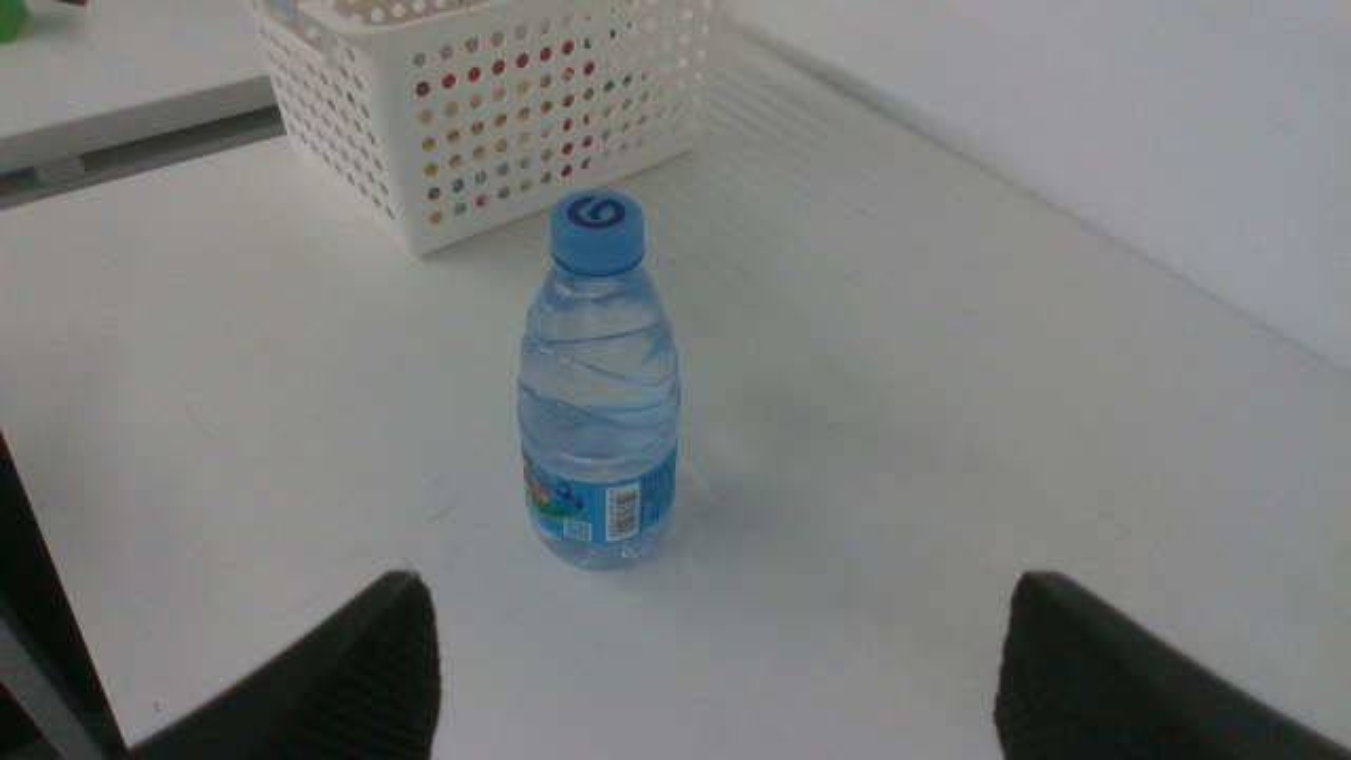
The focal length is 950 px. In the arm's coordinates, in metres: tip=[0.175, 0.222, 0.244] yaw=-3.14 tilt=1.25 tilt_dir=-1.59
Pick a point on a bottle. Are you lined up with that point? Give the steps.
Bottle: pixel (598, 391)
Where the gripper would land if lowered straight down: below the picture
Offset right in the picture ~ -0.028 m
Offset up in the picture ~ 0.184 m
Picture right, in the arm's axes = (cos(yaw), sin(yaw)) = (cos(-3.14), sin(-3.14)) = (-1.000, -0.002)
Picture up, in the arm's axes = (-sin(yaw), cos(yaw)) = (0.002, -1.000)
Move = offset right * picture right + offset up * picture up = -0.028 * (-1.000, -0.002) + 0.184 * (0.002, -1.000) = (0.028, -0.184) m
New position = tip + move = (0.175, 0.222) + (0.028, -0.184) = (0.203, 0.038) m
Length of the move = sqrt(0.028**2 + (-0.184)**2) = 0.186 m
Lined up (within 0.02 m)? 0.186 >= 0.02, so no
